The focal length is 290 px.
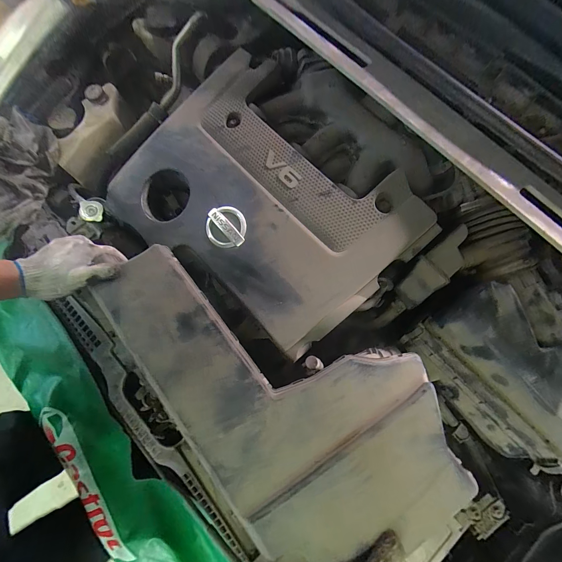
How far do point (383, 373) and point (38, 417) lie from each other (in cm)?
77.2

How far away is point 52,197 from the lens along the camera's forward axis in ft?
2.121

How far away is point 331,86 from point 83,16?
21.87 inches

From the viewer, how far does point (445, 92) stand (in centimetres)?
45.3

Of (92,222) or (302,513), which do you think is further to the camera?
(92,222)

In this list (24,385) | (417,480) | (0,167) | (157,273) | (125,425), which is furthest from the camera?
(24,385)

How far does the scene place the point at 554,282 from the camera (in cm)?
49.4

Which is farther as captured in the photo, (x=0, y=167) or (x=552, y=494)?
(x=0, y=167)

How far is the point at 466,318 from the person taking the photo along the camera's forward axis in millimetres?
430

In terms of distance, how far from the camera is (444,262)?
1.484 ft

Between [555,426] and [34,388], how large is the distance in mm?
1001

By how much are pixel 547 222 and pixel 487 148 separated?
14.6cm

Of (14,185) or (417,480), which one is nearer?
(417,480)

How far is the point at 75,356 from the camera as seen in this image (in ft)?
1.780

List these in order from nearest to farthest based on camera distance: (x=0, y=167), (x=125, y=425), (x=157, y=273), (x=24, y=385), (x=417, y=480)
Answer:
(x=417, y=480) < (x=157, y=273) < (x=125, y=425) < (x=0, y=167) < (x=24, y=385)

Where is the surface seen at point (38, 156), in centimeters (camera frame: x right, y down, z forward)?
(-51.0, -26.2, 60.4)

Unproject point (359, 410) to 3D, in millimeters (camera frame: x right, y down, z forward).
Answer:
(105, 173, 381)

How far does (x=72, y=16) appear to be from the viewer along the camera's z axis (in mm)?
614

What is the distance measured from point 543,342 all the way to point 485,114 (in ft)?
1.163

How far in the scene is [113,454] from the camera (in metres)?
0.626

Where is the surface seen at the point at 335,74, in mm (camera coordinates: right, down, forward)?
(98, -368, 510)

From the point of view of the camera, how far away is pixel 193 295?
42.5 cm

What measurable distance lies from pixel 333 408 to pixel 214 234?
331 millimetres
